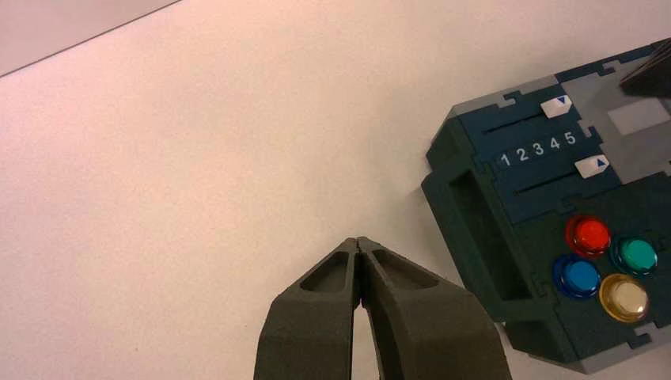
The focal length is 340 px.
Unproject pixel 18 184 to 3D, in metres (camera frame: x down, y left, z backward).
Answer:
(-0.007, 0.340, -0.365)

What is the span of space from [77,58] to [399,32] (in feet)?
1.29

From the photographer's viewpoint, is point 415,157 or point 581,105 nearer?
point 581,105

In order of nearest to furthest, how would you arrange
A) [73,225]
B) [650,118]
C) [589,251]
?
[589,251] → [650,118] → [73,225]

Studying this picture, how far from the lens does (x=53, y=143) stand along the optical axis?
37.9cm

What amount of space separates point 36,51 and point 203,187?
0.27 m

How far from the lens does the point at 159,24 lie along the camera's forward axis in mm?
424

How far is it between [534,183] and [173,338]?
0.34m

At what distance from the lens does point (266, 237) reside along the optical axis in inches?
13.50

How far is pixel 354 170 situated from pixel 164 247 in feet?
0.68

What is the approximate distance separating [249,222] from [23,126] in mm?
291

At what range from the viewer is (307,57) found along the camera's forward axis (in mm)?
405

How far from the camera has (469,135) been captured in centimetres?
27.8

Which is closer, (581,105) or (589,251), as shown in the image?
(589,251)

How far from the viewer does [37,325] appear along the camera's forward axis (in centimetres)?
32.2

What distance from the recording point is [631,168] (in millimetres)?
269

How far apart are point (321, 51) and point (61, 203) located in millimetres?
331

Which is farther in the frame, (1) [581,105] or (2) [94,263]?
(2) [94,263]

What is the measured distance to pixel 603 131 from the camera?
27.8 cm

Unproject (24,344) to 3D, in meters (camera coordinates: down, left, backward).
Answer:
(0.144, 0.289, -0.317)

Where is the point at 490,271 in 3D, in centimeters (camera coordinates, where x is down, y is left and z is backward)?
(6.4, -12.3, -26.9)

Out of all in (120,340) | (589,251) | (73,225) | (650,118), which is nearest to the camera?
(589,251)

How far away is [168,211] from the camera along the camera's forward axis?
0.35 m
